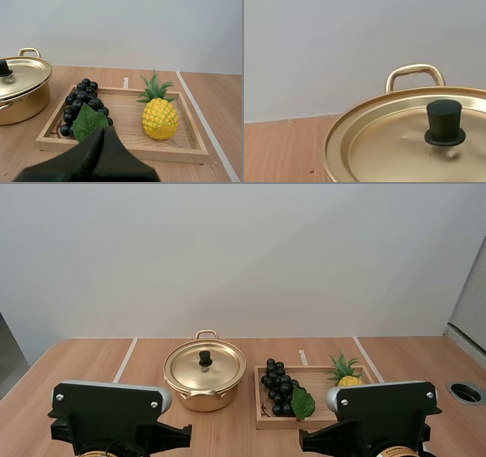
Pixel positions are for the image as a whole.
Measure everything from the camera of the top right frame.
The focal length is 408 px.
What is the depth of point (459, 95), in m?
0.34
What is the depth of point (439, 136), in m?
0.28
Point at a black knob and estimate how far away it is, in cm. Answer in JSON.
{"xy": [445, 121], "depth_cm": 26.8}
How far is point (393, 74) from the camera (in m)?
0.36
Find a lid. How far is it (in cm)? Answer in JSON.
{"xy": [446, 162], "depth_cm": 26.0}
